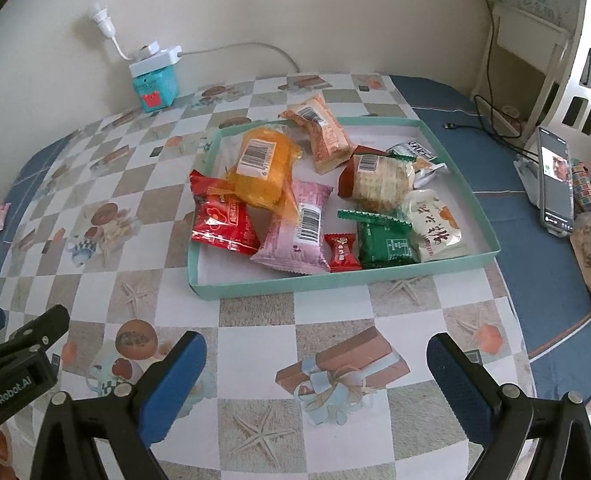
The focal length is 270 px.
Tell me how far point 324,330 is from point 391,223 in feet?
0.350

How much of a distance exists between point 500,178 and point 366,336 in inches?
12.47

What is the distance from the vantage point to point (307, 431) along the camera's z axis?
158 mm

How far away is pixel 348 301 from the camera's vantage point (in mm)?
218

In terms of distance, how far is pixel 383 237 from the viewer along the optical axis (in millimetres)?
220

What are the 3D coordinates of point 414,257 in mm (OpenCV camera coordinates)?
(108, 15, 225)

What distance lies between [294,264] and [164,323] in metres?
0.132

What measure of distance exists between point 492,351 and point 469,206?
0.526 feet

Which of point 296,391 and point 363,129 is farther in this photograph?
point 363,129

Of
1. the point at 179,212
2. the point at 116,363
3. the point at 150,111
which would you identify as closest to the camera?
the point at 116,363

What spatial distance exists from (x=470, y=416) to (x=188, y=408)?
19.9cm

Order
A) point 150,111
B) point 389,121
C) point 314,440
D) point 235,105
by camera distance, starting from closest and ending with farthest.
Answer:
point 314,440 < point 389,121 < point 235,105 < point 150,111

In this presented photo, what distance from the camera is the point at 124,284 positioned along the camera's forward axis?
0.783 feet

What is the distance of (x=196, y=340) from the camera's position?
9.2 centimetres

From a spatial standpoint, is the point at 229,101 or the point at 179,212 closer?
the point at 179,212

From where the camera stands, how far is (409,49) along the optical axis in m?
0.446

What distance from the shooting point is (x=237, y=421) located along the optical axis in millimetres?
165

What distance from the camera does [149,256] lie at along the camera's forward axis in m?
0.256

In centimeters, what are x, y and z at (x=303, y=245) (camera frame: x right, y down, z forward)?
(0.6, 0.5, 21.3)

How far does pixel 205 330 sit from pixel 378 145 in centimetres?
30.7

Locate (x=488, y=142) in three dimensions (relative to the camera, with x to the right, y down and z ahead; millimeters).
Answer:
(333, -179, 355)

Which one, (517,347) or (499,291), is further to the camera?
(499,291)

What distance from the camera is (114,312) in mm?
221
